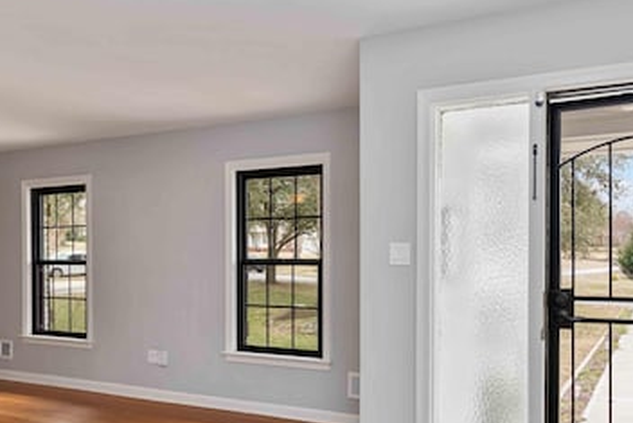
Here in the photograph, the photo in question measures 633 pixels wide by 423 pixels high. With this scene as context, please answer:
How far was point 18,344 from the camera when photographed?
7174 mm

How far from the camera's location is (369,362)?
341cm

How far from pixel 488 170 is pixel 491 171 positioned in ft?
0.07

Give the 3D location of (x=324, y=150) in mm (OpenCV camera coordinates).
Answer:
(81, -468, 5244)

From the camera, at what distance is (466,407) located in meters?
3.11

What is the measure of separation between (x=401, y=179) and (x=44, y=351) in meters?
5.00

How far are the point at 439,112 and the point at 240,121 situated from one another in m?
2.71

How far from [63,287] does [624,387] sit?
219 inches

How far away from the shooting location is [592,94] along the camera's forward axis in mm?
2896

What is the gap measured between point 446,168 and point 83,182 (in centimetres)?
448

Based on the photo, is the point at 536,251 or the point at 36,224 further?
the point at 36,224

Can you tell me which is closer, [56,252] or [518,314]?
[518,314]

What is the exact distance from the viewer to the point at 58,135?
21.3ft

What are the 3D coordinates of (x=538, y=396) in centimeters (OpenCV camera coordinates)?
(102, 85, 284)

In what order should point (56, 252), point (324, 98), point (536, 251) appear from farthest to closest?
point (56, 252)
point (324, 98)
point (536, 251)

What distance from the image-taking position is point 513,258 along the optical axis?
302 centimetres

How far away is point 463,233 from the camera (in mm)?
3177

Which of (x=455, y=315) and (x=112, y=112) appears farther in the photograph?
(x=112, y=112)

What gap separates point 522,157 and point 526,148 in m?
0.04

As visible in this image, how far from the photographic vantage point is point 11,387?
6.73m

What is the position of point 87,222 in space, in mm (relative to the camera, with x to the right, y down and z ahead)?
(-2144, 127, 6698)

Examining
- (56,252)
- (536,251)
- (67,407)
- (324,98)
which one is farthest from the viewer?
(56,252)

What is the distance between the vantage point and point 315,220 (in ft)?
17.6
